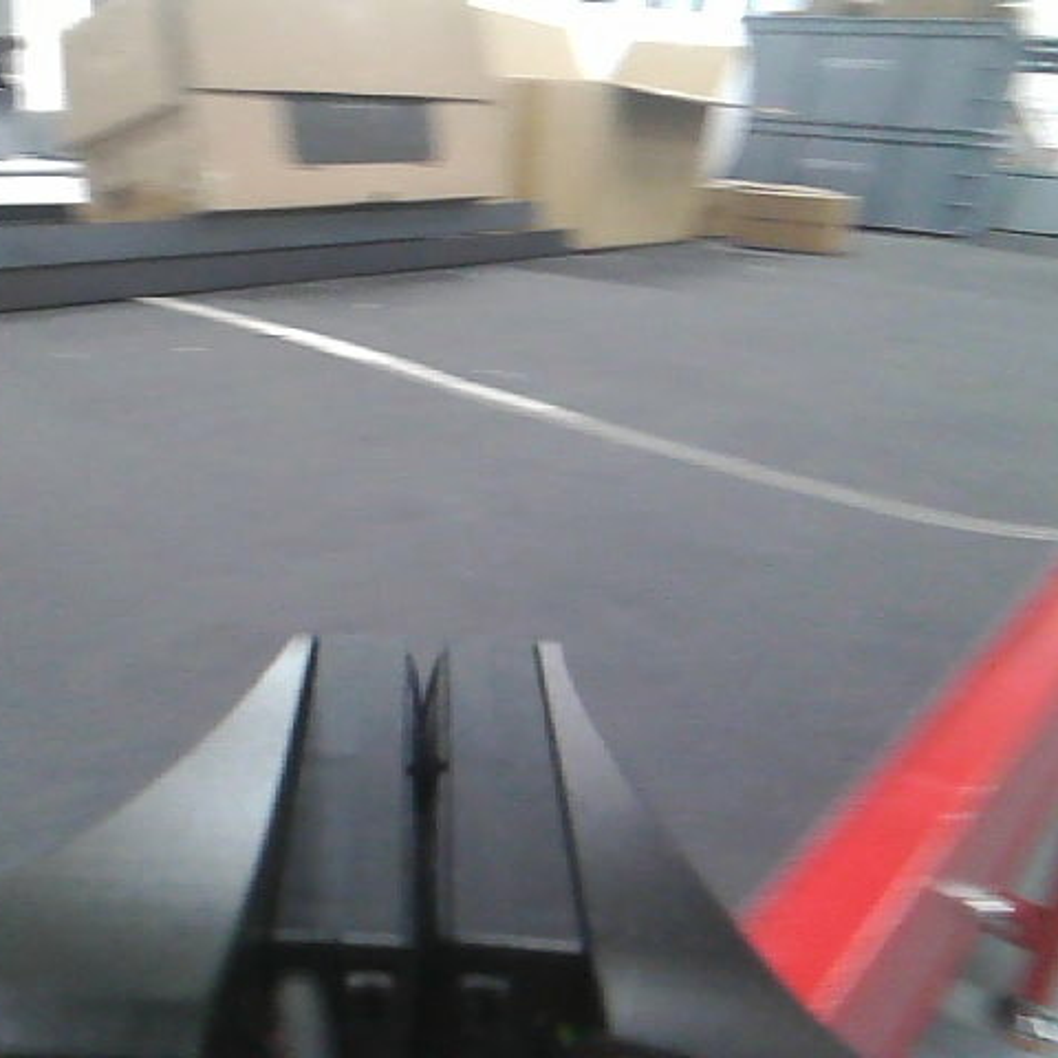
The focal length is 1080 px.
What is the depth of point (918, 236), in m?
2.19
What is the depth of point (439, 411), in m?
0.79
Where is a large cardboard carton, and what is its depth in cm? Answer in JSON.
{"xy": [208, 104], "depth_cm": 111.0}
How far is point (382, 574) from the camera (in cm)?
52.1
